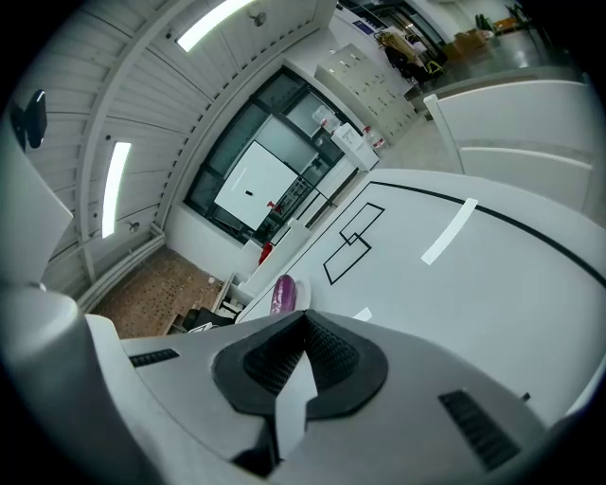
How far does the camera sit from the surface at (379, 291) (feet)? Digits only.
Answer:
0.6
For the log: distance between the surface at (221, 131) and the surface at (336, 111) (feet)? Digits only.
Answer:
7.4
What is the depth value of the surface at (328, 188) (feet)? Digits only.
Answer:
8.7
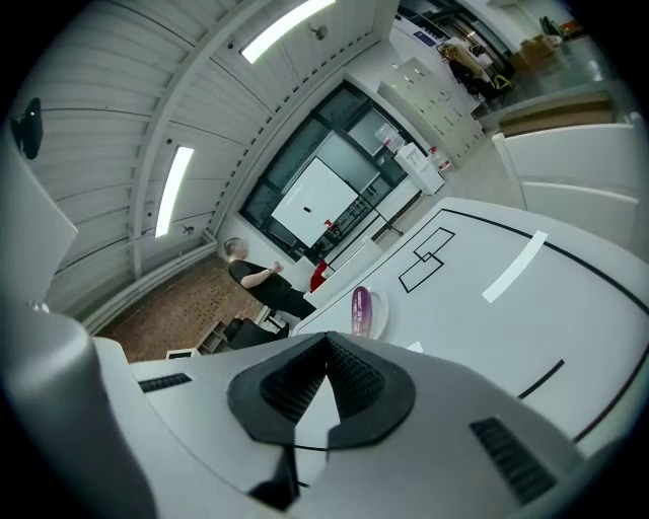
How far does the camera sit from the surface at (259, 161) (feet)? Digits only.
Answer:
7.9
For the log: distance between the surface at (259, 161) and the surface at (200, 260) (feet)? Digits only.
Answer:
8.0
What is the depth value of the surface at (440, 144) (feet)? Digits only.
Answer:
5.7
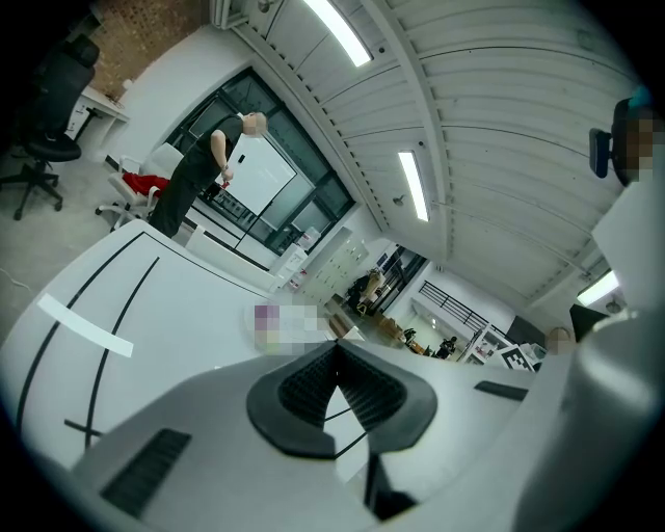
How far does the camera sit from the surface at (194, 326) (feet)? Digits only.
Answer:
0.7
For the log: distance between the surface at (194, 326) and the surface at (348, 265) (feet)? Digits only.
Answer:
11.1
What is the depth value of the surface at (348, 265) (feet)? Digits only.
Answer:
11.7
